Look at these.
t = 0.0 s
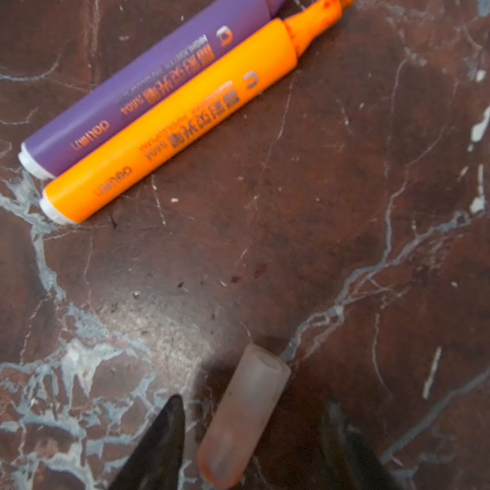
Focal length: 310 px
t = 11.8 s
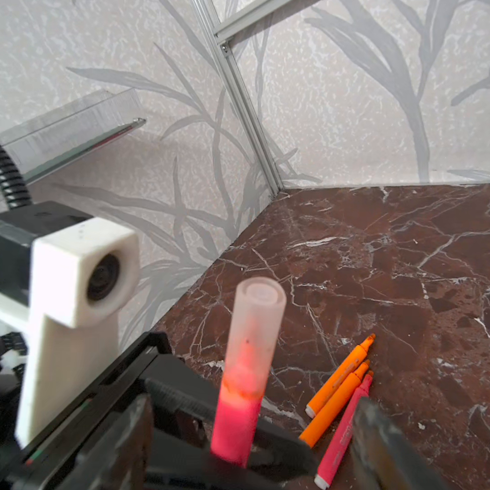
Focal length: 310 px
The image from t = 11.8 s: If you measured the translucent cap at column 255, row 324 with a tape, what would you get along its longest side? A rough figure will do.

Best guess, 0.04 metres.

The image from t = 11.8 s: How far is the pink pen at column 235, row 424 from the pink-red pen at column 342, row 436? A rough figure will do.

0.26 metres

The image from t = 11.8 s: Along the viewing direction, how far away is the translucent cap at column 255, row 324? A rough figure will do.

The depth is 0.09 metres.

